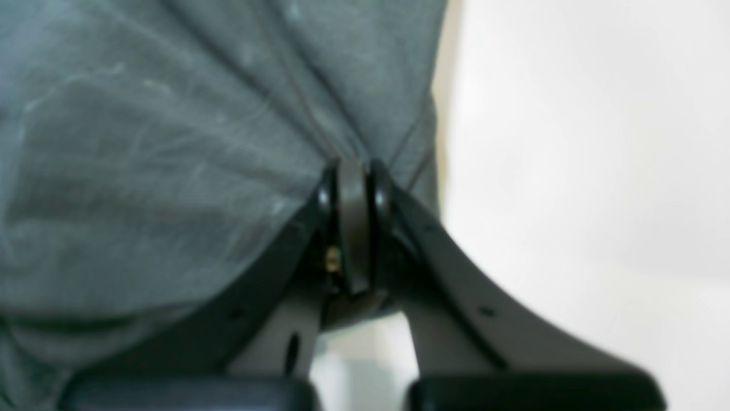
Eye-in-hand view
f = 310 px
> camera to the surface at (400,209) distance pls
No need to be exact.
9 centimetres
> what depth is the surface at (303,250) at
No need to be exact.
8 centimetres
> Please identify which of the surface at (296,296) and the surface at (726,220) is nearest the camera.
the surface at (296,296)
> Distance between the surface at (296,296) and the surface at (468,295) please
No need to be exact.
4 centimetres
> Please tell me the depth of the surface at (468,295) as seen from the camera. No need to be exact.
6 centimetres
